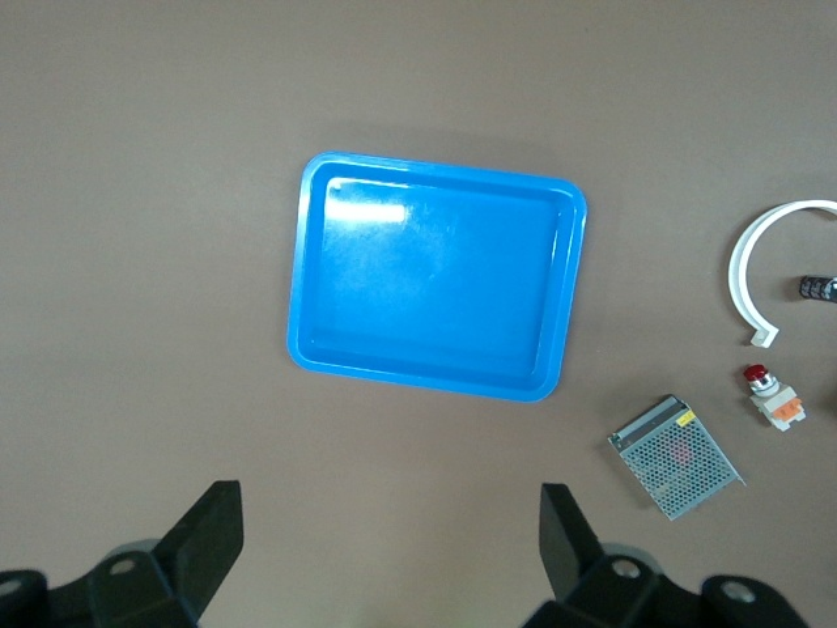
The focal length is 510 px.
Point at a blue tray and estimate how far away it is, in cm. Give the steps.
Position in the image: (434, 271)
Opposite edges: (295, 257), (572, 294)
Size in the image = sqrt((572 - 295)^2 + (294 - 257)^2) = 279 px
Actual size: about 33.3 cm
Depth = focal length * actual size / size in the image = 510 * 33.3 / 279 = 60.9 cm
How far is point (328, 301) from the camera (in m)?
0.640
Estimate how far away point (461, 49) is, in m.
0.591
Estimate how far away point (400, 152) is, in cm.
61.1
